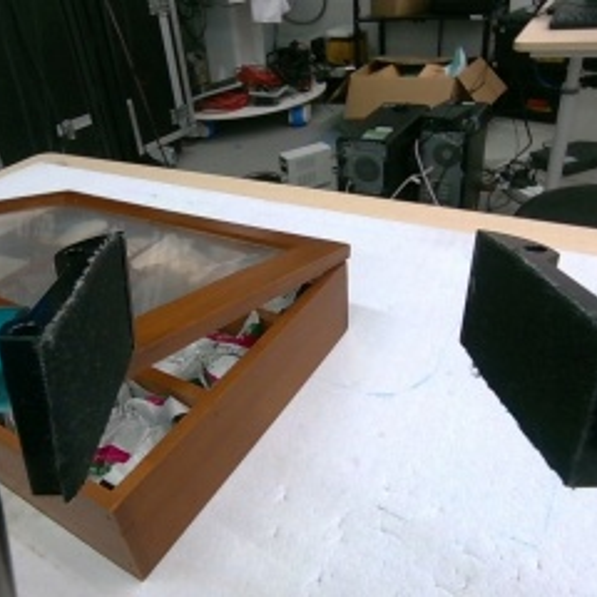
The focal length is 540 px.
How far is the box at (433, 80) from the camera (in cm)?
248.9
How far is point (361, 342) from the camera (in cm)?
33.9
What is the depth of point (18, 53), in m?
1.799
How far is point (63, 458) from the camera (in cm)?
7.9
